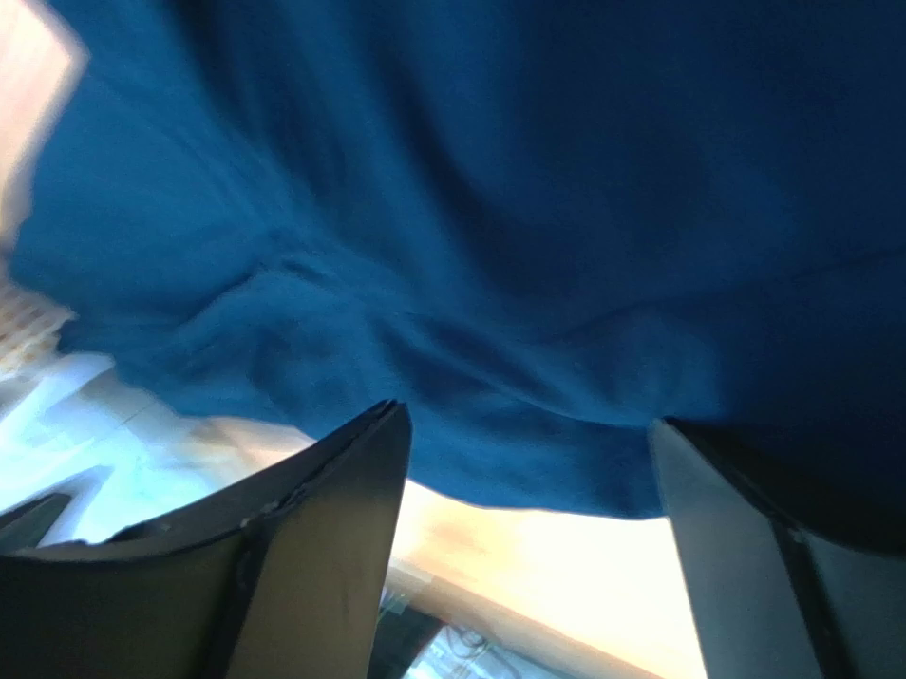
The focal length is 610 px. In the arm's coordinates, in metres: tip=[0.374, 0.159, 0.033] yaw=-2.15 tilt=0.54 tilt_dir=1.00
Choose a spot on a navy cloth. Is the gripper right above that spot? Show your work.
Navy cloth: at (564, 219)
Spot straight below the gripper: (544, 396)
Error right in the image ≈ -0.001 m
Error up in the image ≈ 0.049 m
Image right, in the arm's axes = (cos(yaw), sin(yaw)) = (cos(-2.15), sin(-2.15)) = (-0.547, -0.837)
Image up, in the arm's axes = (-sin(yaw), cos(yaw)) = (0.837, -0.547)
Move = error right × image right + error up × image up = -0.001 × (-0.547, -0.837) + 0.049 × (0.837, -0.547) = (0.042, -0.026) m
New position = tip + move = (0.374, 0.159) + (0.042, -0.026) = (0.416, 0.133) m
Distance to move = √(0.042² + (-0.026)²) = 0.049 m
Lined up (within 0.02 m)? 0.049 ≥ 0.02, so no
